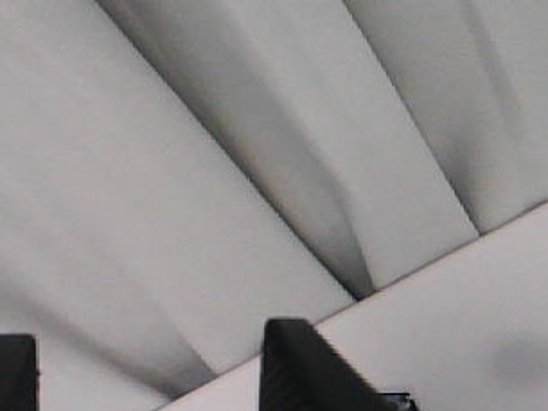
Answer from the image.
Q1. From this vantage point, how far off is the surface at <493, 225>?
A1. 0.689 metres.

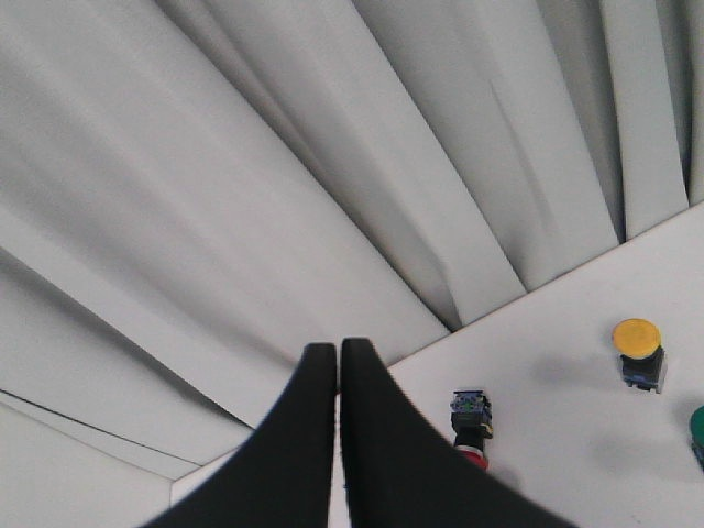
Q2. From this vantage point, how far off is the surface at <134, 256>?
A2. 0.489 metres.

